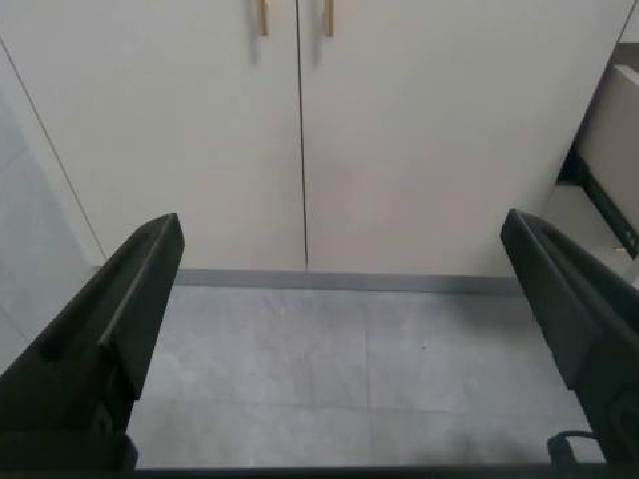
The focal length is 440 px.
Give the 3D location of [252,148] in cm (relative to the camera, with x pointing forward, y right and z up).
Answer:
(69.7, -10.8, 14.6)

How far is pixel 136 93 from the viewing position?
63.6 cm

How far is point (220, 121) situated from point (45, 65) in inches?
9.98

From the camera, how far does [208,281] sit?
1.024m

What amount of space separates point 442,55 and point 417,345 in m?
0.569

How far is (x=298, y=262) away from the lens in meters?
0.885

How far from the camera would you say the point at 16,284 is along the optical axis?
26.64 inches

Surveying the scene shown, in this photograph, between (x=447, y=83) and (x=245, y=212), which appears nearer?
(x=447, y=83)

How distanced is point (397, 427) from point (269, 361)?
280 millimetres

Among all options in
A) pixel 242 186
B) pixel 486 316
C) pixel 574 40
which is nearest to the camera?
pixel 574 40

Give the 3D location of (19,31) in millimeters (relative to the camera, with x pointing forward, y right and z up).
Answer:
(577, -407, 282)

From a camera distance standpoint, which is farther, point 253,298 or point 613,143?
point 253,298

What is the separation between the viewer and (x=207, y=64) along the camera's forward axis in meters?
0.604

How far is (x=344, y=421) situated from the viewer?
0.792 m

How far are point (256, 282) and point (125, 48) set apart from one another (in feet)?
1.901

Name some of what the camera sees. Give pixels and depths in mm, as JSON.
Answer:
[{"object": "double cabinet doors", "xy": [301, 120], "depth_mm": 661}]

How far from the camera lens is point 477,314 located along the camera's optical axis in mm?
962

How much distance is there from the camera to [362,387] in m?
0.839
